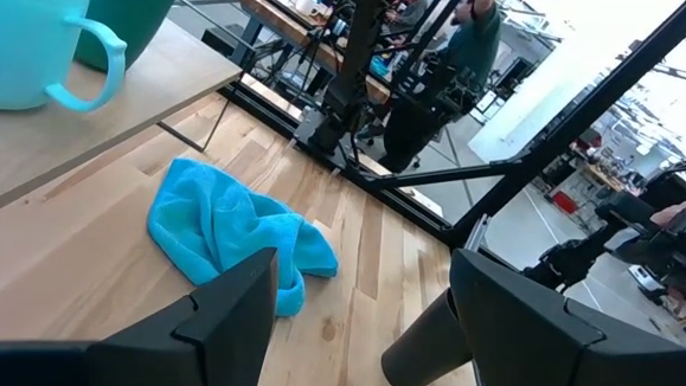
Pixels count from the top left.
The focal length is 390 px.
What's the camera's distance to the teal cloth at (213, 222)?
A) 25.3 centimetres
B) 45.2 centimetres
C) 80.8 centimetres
B
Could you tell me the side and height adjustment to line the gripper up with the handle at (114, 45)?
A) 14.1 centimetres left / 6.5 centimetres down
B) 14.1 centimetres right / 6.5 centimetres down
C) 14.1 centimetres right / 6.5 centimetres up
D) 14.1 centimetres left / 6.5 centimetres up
D
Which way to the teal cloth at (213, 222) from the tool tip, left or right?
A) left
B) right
A
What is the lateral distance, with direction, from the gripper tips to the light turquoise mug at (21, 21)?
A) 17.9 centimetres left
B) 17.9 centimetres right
A
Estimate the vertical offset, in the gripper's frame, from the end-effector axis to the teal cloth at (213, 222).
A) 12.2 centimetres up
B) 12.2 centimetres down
B
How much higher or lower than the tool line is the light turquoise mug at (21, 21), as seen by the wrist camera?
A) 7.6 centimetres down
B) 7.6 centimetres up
B
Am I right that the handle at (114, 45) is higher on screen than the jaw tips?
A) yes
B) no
A
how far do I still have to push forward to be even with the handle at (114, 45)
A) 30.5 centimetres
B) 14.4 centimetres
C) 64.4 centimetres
B
